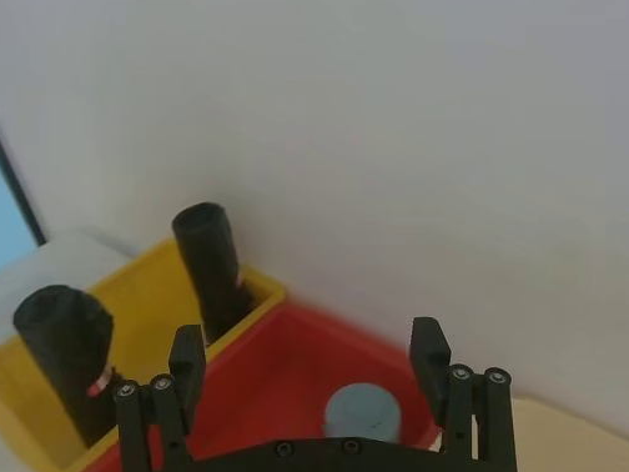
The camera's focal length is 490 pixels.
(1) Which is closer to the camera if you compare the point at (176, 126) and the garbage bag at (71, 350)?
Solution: The garbage bag at (71, 350)
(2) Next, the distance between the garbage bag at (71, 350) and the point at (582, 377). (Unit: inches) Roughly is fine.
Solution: 13 in
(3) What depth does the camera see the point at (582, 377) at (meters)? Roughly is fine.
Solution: 0.32 m
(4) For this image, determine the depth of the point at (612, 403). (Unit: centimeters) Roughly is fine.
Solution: 31 cm
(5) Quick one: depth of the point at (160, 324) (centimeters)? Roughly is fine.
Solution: 54 cm
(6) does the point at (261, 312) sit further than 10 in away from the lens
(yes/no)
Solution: Yes
